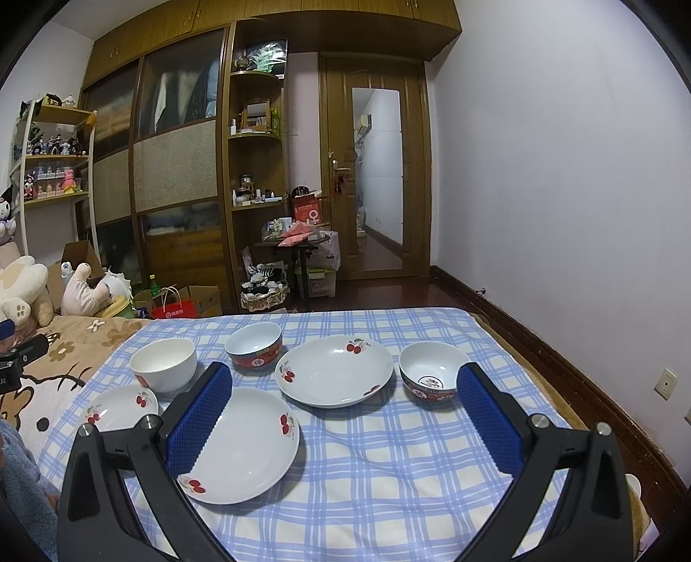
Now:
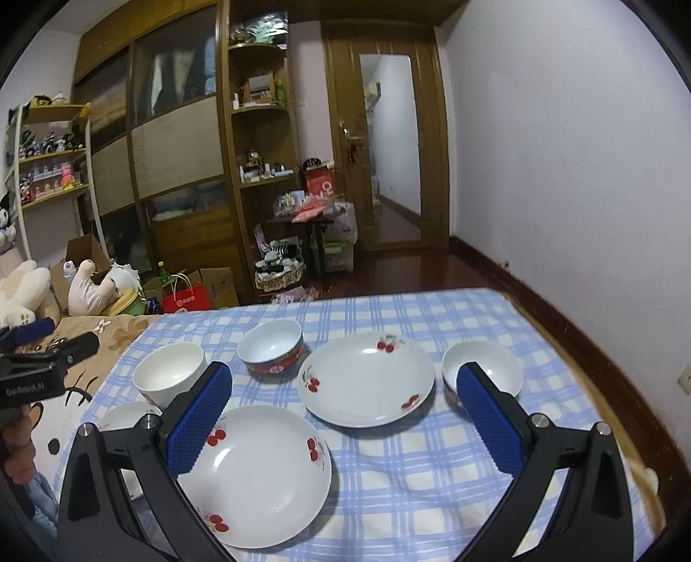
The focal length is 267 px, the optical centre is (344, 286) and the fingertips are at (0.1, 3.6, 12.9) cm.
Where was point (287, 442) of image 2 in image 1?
[263, 417]
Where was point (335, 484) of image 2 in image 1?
[302, 454]
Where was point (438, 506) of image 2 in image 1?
[394, 476]
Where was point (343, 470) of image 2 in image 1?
[310, 442]
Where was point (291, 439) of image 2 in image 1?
[266, 415]
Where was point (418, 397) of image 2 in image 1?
[378, 386]
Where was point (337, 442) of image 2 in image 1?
[306, 420]
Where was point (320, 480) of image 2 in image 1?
[289, 448]
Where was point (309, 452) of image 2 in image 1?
[281, 426]
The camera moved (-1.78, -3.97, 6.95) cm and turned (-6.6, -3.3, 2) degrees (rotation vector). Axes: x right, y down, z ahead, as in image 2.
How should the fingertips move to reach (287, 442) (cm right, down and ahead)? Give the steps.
In image 1: (263, 417)
Lens distortion: large, but it mostly cancels out here
With the camera's turn undone = (263, 417) rotated by (6.6, 3.3, -2) degrees = (287, 381)
Shift in y = 381 - 442 = -61 px
Pixels from centre = 381 - 286 = 95 px
Depth = (focal length * move down - pixels from centre * move ahead) / shift = (267 * (-3.97) - 95 * 6.95) / (-61) = (-1059.99 - 660.25) / (-61) = -1720.24 / (-61) = 28.2 cm
Right of the camera ≈ -7.0 cm
Down from the camera ≈ 19.0 cm
From the fingertips = (right, down, depth) - fingertips = (-7.0, 19.0, 28.2) - (0.1, 3.6, 12.9) = (-7.1, 15.4, 15.3) cm
Is that point where the fingertips would close? no
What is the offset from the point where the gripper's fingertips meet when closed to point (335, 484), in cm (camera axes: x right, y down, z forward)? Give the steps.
In image 1: (302, 454)
Lens distortion: too large to triangulate
Depth by eye ≈ 22.4 cm
Right of the camera ≈ -1.0 cm
Down from the camera ≈ 20.8 cm
From the fingertips = (right, down, depth) - fingertips = (-1.0, 20.8, 22.4) - (0.1, 3.6, 12.9) = (-1.1, 17.2, 9.5) cm
Is that point where the fingertips would close? no
